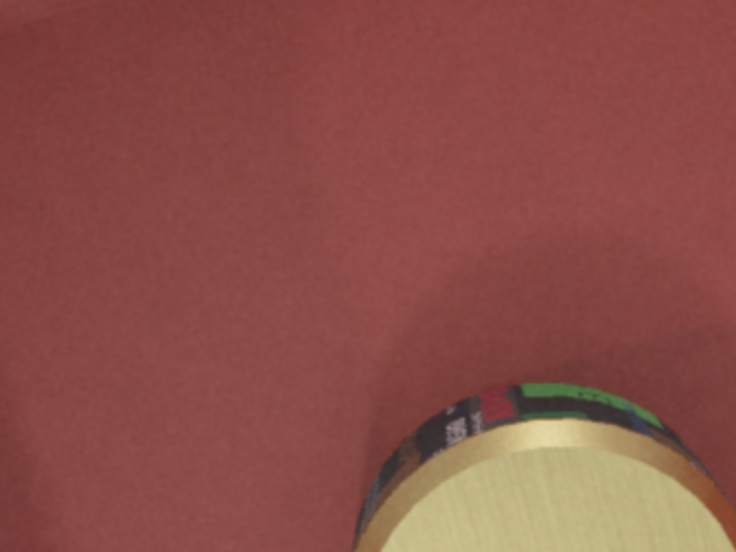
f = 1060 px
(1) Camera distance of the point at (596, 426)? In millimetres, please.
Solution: 201
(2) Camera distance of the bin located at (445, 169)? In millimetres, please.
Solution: 225
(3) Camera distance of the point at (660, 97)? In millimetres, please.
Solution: 220
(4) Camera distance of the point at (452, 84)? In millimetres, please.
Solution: 222
